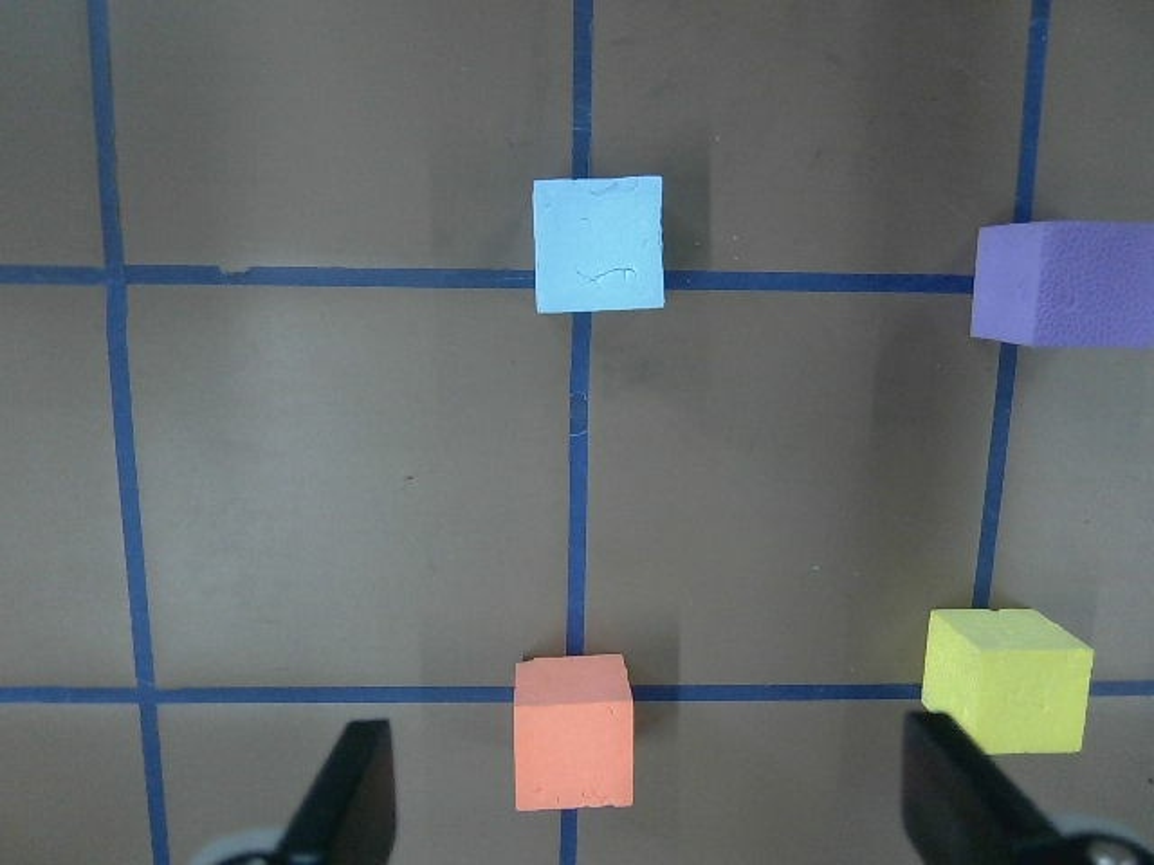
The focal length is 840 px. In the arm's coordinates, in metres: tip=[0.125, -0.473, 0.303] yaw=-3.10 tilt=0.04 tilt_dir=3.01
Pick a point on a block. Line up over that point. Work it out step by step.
Block: at (1007, 671)
Going straight down, the gripper lands at: (582, 472)
Gap right in the picture ≈ 0.215 m
Gap up in the picture ≈ -0.102 m
Picture right, in the arm's axes = (cos(yaw), sin(yaw)) = (cos(-3.10), sin(-3.10)) = (-0.999, -0.042)
Picture up, in the arm's axes = (-sin(yaw), cos(yaw)) = (0.042, -0.999)
Move = gap right × picture right + gap up × picture up = 0.215 × (-0.999, -0.042) + (-0.102) × (0.042, -0.999) = (-0.219, 0.093) m
Target = tip + move = (0.125, -0.473) + (-0.219, 0.093) = (-0.094, -0.380) m
Distance to move = √((-0.219)² + 0.093²) = 0.238 m
Lined up already (within 0.02 m)? 0.238 ≥ 0.02, so no
